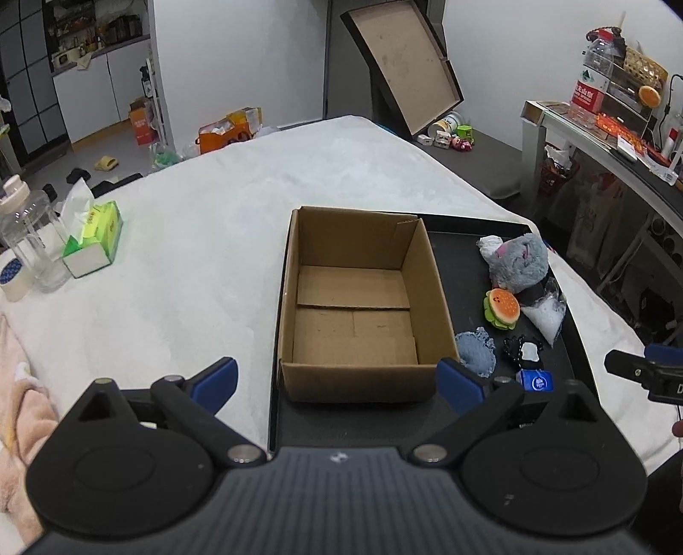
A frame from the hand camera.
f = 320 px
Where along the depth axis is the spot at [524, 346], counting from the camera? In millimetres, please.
358 mm
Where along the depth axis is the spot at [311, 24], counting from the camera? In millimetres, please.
1299 mm
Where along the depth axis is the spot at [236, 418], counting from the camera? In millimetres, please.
307 mm
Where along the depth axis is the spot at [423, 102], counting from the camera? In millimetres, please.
833 mm
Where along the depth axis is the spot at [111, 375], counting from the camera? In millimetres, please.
323 mm
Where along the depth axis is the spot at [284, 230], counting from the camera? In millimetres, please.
508 mm
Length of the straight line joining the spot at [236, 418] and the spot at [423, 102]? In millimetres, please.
954 mm
